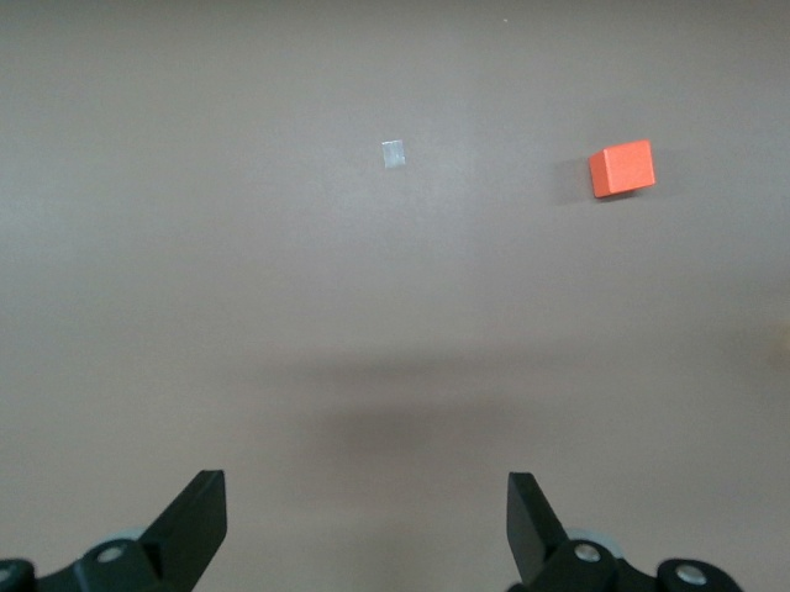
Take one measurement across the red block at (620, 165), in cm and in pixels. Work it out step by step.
Actual size ~ 4.9 cm
Edges: (617, 146), (626, 190)
Size in pixels = sqrt((626 - 617)**2 + (190 - 146)**2) = 45 px
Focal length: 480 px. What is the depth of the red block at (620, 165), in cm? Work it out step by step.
Depth = focal length * actual size / size in pixels = 480 * 4.9 / 45 = 52.3 cm
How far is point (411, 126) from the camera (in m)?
0.561
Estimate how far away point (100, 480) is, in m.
0.624
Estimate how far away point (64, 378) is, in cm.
61.1
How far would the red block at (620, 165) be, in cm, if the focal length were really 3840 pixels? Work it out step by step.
Depth = focal length * actual size / size in pixels = 3840 * 4.9 / 45 = 418.1 cm
